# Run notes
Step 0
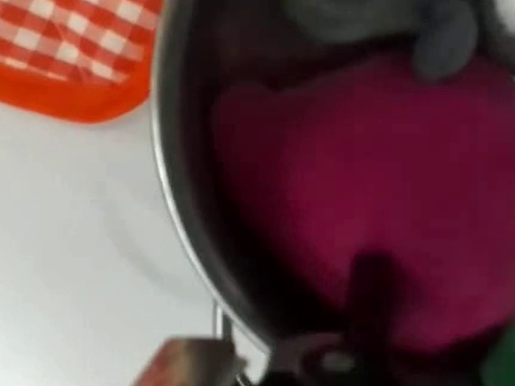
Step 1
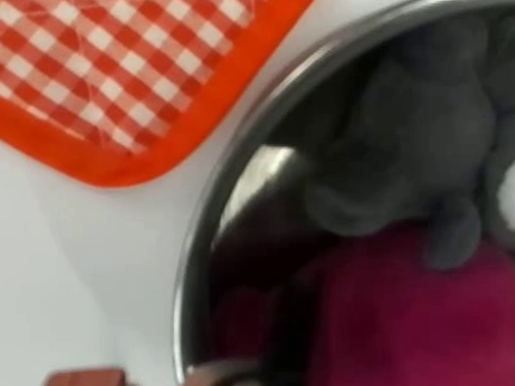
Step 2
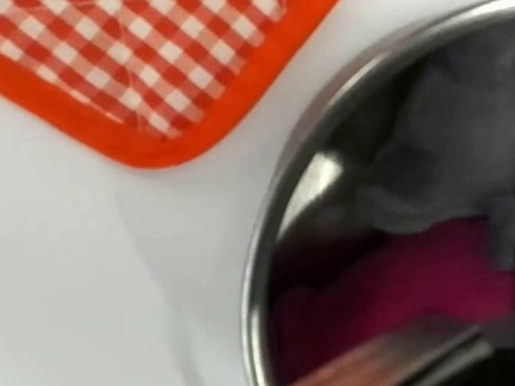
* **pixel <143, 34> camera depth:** 8.2 in.
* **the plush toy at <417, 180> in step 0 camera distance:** 6.0 in.
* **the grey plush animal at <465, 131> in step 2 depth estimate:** 7.3 in.
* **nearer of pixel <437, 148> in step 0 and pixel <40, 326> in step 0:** Pixel <437, 148> in step 0.
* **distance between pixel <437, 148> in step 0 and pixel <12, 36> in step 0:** 3.9 in.
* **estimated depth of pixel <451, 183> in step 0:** 5.9 in.
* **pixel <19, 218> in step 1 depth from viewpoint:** 8.2 in.
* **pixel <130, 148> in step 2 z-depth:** 8.4 in.
